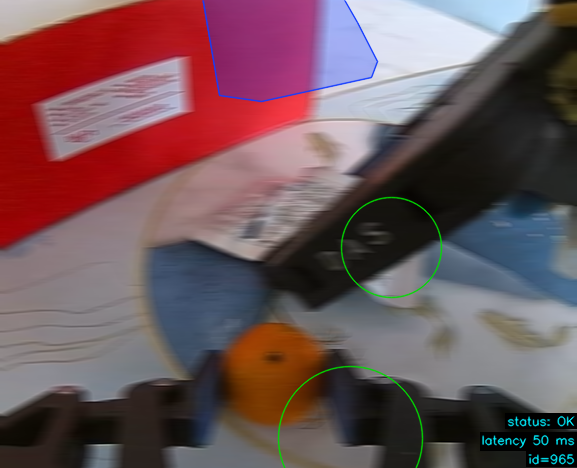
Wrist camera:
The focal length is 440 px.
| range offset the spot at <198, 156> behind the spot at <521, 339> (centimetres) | 9 |
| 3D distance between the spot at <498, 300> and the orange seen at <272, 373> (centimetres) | 13 |
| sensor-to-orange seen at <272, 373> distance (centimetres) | 13 |
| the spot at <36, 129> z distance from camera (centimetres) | 19 |
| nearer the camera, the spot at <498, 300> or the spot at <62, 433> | spot at <62, 433> |
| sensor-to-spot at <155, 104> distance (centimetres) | 23 |
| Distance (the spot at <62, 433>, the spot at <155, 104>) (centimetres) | 19 |
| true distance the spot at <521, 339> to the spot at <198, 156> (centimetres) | 21 |
